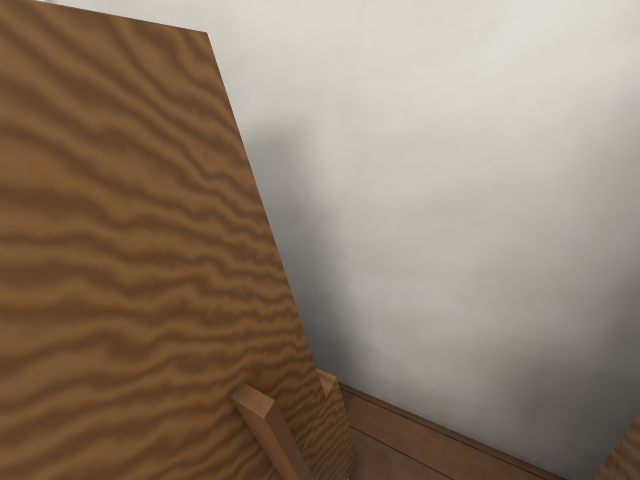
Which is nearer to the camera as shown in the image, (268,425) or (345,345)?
(268,425)

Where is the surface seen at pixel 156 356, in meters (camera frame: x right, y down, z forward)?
(-0.211, 0.150, 0.304)

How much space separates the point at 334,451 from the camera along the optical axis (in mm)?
821

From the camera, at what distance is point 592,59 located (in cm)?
38.1

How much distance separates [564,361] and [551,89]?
69.1 cm

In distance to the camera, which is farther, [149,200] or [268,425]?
[268,425]

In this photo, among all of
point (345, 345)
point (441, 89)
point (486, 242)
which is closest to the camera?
point (441, 89)

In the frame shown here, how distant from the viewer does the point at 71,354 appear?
0.236 meters

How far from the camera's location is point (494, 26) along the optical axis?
0.414 m

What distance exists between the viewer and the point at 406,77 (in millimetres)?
509

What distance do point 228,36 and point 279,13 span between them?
0.599 feet

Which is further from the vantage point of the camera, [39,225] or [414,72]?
[414,72]

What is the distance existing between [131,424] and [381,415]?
3.888ft

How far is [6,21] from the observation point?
19.0 centimetres

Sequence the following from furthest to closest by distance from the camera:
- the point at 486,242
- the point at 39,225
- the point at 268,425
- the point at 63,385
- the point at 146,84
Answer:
the point at 486,242 → the point at 268,425 → the point at 146,84 → the point at 63,385 → the point at 39,225

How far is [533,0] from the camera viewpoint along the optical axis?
38.1 centimetres

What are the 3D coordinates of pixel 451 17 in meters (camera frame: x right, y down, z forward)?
(0.242, -0.409, 0.434)

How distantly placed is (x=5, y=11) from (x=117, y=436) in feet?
1.382

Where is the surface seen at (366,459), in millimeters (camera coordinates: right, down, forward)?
(199, 941, 1011)

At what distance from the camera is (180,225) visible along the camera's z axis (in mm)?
318

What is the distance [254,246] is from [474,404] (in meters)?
1.041

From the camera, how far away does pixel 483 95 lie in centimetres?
46.4

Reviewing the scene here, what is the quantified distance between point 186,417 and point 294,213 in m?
0.637
